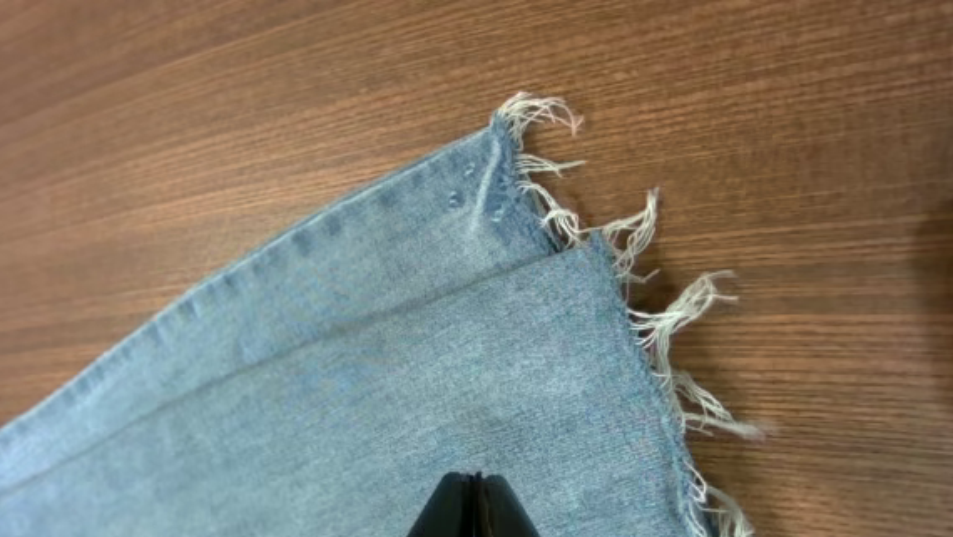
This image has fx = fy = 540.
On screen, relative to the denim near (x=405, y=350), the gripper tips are lower.
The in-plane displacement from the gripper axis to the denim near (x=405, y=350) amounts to 2.6 cm left and 3.1 cm down.
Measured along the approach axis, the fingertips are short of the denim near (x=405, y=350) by 10.5 cm.
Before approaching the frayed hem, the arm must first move 7.2 cm right and 5.5 cm down.
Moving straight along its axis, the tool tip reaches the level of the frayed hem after 4.6 cm.
